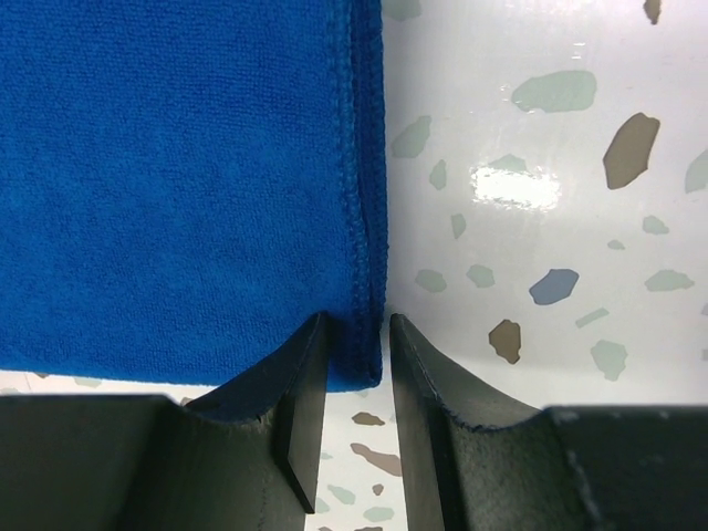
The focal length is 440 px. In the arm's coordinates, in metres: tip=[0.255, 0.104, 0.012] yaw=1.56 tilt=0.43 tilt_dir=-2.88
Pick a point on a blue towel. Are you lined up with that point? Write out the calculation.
Blue towel: at (193, 183)
Going straight down, the gripper lands at: (358, 324)
Gap right in the picture ≈ -0.049 m
Gap up in the picture ≈ 0.049 m
Picture right, in the arm's axes = (cos(yaw), sin(yaw)) = (cos(1.56), sin(1.56)) = (0.011, 1.000)
Picture up, in the arm's axes = (-sin(yaw), cos(yaw)) = (-1.000, 0.011)
Move = gap right × picture right + gap up × picture up = -0.049 × (0.011, 1.000) + 0.049 × (-1.000, 0.011) = (-0.050, -0.048) m
Goal = tip + move = (0.255, 0.104) + (-0.050, -0.048) = (0.205, 0.056) m
Distance to move = √((-0.050)² + (-0.048)²) = 0.069 m
Lined up (within 0.02 m)? 0.069 ≥ 0.02, so no
